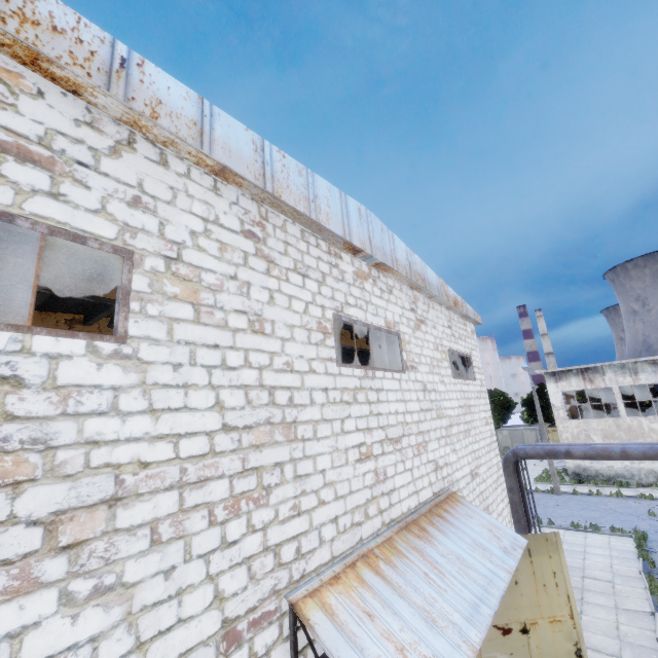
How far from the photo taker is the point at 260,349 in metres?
4.71

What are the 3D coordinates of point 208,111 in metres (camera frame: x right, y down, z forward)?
(-1.66, -2.98, 4.51)

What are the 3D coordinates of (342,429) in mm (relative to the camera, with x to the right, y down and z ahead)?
(244, 1763, 5785)

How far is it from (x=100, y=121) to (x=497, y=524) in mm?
10363

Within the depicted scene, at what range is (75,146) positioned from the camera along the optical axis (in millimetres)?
3363

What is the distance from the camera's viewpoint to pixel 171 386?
3.59 metres

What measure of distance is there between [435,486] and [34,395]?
8.18 m

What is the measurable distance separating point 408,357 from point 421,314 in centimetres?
197

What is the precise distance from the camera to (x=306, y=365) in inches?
213

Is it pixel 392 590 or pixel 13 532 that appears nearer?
pixel 13 532

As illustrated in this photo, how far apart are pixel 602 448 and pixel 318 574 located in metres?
14.9

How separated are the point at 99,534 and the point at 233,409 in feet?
5.58

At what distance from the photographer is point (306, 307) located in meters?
5.74

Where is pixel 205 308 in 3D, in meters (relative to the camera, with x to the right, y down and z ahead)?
(-1.56, -0.25, 4.14)

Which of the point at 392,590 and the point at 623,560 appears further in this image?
the point at 623,560

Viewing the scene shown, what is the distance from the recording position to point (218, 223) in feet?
15.1

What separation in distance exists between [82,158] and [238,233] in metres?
1.92

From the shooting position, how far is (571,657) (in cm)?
765

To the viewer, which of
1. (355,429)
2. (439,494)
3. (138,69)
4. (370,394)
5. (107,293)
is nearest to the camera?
(138,69)

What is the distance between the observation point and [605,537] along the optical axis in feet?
58.6

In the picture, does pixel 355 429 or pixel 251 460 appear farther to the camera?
pixel 355 429

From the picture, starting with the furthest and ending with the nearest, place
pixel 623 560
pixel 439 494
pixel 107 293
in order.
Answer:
pixel 623 560
pixel 439 494
pixel 107 293

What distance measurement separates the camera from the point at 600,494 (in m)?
25.0
